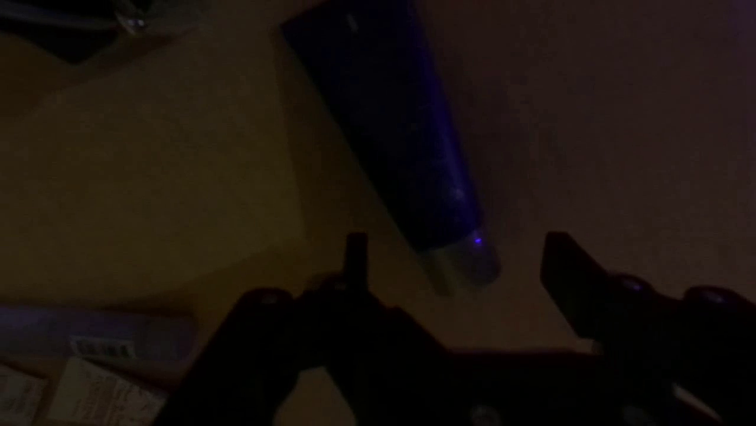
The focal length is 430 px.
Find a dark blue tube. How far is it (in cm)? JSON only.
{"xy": [395, 124], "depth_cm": 15.0}
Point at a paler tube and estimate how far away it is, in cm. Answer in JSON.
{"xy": [136, 331], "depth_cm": 18.1}
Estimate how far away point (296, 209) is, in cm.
18.4
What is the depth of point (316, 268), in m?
0.194
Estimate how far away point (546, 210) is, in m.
0.189
